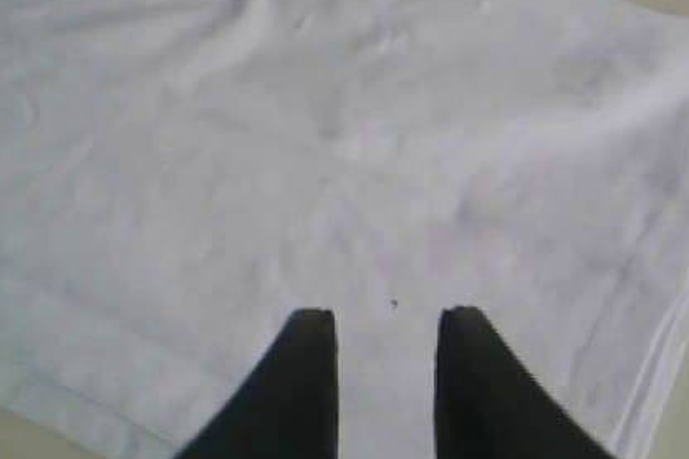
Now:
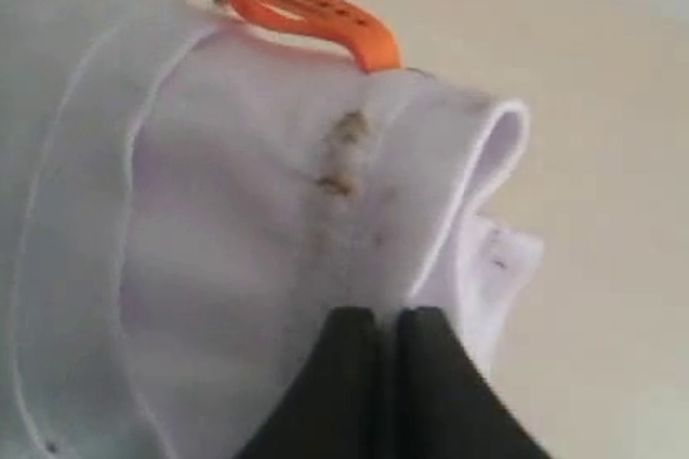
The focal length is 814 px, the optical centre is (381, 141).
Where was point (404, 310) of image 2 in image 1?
on the gripper
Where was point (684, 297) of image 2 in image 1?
out of view
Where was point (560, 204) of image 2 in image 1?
out of view
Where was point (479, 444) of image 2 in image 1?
on the gripper
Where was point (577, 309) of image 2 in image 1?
out of view
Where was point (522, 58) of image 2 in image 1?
out of view
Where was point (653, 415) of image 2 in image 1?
out of view
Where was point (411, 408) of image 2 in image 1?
on the gripper
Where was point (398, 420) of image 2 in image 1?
on the gripper
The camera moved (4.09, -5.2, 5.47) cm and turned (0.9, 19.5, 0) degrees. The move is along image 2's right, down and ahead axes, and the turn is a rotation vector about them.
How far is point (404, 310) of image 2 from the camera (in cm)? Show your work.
Same point in image 1: it moves with the camera, so can't triangulate
Depth: about 11.6 cm
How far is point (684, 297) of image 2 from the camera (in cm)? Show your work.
Same point in image 1: out of view, so can't triangulate
Depth: about 34.0 cm
